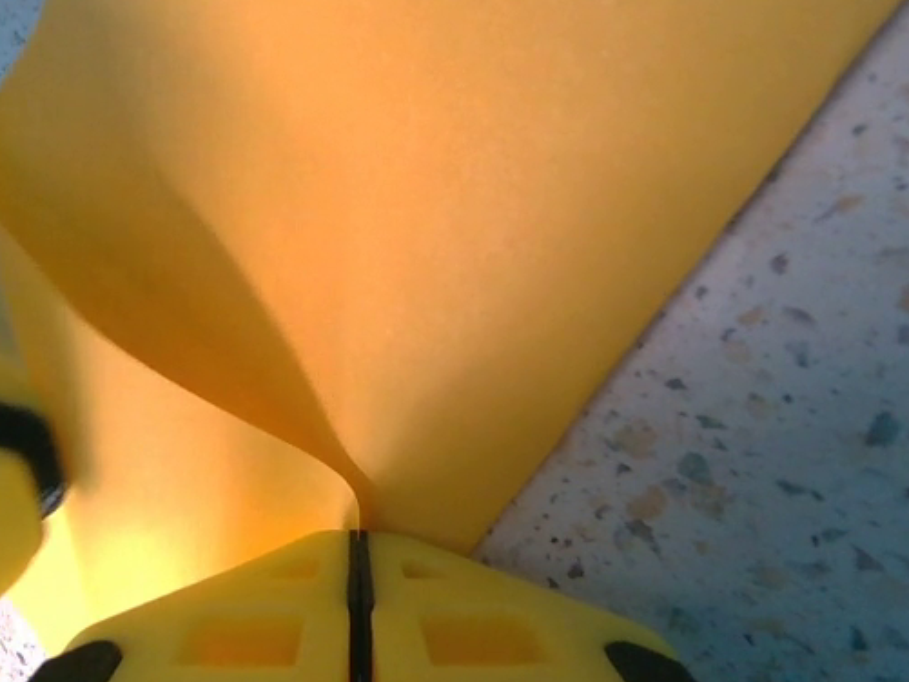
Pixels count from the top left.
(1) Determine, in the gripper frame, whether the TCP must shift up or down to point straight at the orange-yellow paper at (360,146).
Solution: up
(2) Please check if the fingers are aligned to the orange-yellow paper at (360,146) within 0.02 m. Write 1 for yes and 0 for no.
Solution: 0
